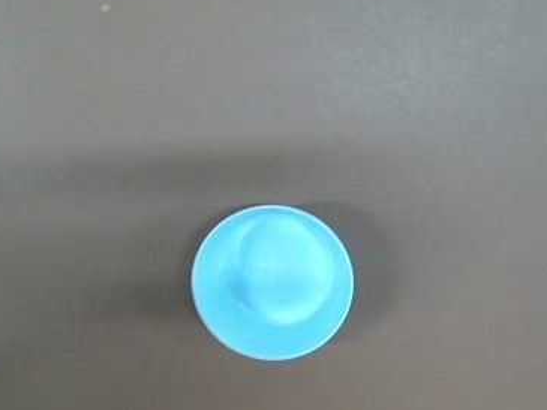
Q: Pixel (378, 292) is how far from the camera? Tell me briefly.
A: The z-distance from the camera to pixel (378, 292) is 18.6 in.
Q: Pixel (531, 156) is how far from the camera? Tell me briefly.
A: The z-distance from the camera to pixel (531, 156) is 17.5 in.
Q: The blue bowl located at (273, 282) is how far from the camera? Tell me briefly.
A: The z-distance from the camera to the blue bowl located at (273, 282) is 18.6 in.
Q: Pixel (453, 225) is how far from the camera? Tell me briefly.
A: The z-distance from the camera to pixel (453, 225) is 18.0 in.
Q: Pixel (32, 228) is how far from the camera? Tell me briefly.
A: The z-distance from the camera to pixel (32, 228) is 19.2 in.
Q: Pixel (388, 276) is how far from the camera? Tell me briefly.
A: The z-distance from the camera to pixel (388, 276) is 18.5 in.
